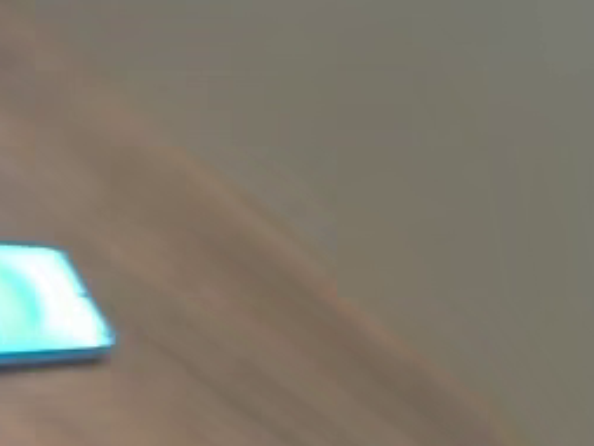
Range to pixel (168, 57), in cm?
60.5 centimetres
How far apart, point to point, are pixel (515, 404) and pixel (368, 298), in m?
0.164 metres
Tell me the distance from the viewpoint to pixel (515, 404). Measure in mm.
658 millimetres
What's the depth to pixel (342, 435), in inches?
18.5 inches
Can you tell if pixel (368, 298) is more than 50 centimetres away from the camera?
yep
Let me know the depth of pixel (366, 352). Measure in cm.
57.6 centimetres
